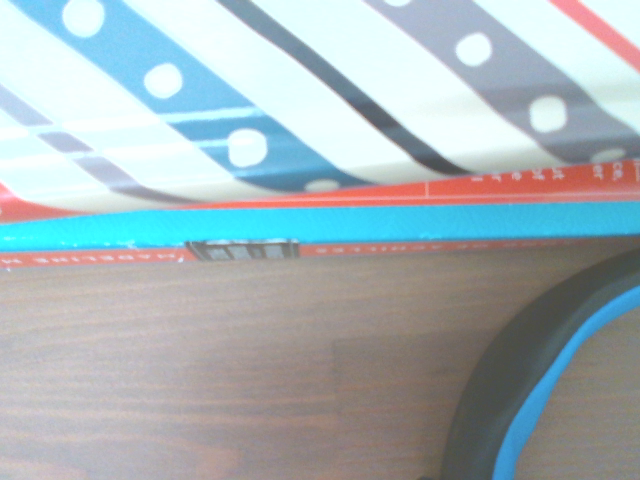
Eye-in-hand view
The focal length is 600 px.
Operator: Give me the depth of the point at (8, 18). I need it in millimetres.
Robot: The point at (8, 18) sits 81 mm from the camera.
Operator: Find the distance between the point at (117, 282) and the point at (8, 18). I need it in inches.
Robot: The straight-line distance between the point at (117, 282) and the point at (8, 18) is 3.0 in.
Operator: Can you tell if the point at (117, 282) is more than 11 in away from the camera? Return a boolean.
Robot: False
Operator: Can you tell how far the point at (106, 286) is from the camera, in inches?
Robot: The z-distance from the camera to the point at (106, 286) is 5.7 in.
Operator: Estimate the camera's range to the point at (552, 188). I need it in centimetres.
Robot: The point at (552, 188) appears at a camera distance of 12.2 cm.
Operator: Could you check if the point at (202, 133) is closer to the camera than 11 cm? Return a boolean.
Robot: True
